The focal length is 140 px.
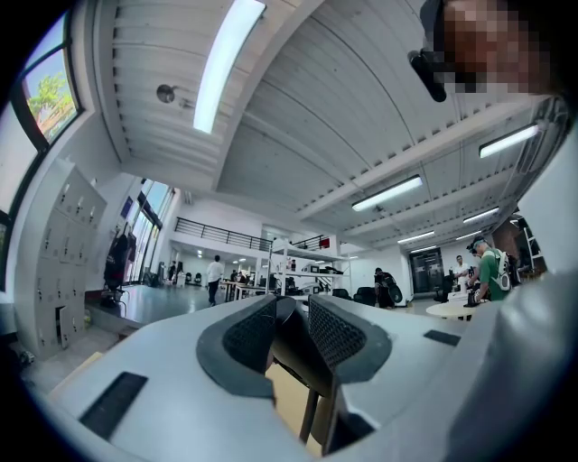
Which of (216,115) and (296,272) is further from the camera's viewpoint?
(296,272)

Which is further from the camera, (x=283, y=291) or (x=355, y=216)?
(x=355, y=216)

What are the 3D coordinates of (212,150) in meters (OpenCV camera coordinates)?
(-1.087, -1.130, 1.621)

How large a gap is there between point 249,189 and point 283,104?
1.635 m

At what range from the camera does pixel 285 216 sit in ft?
10.211

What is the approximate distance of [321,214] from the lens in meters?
3.186

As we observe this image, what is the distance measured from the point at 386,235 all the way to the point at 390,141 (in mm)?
3849

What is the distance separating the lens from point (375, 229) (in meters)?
3.734

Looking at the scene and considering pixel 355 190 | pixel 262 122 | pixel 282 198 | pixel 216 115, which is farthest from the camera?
pixel 282 198

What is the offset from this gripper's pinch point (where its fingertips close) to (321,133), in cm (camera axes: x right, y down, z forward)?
(37.1, -118.1, 125.9)

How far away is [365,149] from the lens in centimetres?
148.9

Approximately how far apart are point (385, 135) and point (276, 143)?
4.427 ft

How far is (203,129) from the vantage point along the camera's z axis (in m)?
0.999

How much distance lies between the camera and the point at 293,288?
7.877 feet

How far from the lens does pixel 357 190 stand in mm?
2029

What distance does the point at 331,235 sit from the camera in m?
3.899

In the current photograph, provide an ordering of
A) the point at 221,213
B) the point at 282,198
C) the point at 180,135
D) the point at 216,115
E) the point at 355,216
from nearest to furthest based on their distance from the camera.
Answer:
the point at 216,115, the point at 180,135, the point at 282,198, the point at 355,216, the point at 221,213

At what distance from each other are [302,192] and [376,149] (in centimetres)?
141.8

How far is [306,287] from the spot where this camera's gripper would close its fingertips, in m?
2.633

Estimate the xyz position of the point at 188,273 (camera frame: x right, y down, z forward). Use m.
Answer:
(-4.458, 1.956, 5.047)

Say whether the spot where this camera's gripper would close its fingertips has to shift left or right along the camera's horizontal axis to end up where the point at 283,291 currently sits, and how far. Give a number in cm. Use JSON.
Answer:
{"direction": "left", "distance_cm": 10.4}

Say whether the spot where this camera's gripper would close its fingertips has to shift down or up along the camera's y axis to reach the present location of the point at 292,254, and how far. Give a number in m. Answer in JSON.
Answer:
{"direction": "down", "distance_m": 0.432}

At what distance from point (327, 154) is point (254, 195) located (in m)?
1.583

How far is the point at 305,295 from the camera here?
2302 millimetres

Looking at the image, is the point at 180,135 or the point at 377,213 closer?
the point at 180,135

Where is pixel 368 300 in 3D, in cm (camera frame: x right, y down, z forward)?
(163.6, 148.9, 241.7)

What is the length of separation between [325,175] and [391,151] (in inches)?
40.19
